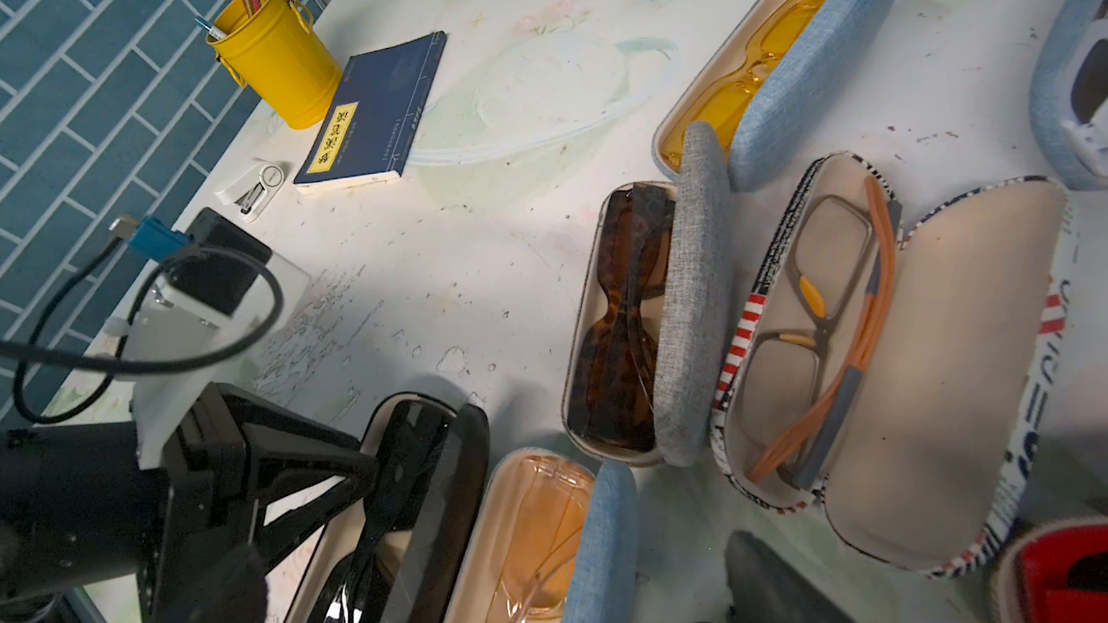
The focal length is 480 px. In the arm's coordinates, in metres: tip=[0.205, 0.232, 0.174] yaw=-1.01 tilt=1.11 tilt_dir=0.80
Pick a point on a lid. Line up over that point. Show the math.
Lid: pixel (790, 103)
Going straight down, the gripper lands at: (610, 594)
Error right in the picture ≈ 0.112 m
Error up in the picture ≈ 0.191 m
Picture right, in the arm's axes = (cos(yaw), sin(yaw)) = (cos(-1.01), sin(-1.01)) = (0.532, -0.847)
Picture up, in the arm's axes = (-sin(yaw), cos(yaw)) = (0.847, 0.532)
Move = error right × picture right + error up × picture up = 0.112 × (0.532, -0.847) + 0.191 × (0.847, 0.532) = (0.221, 0.007) m
Goal = tip + move = (0.205, 0.232) + (0.221, 0.007) = (0.426, 0.239) m
Length of the move = √(0.221² + 0.007²) = 0.221 m
Already lined up (within 0.02 m)? 0.221 ≥ 0.02, so no
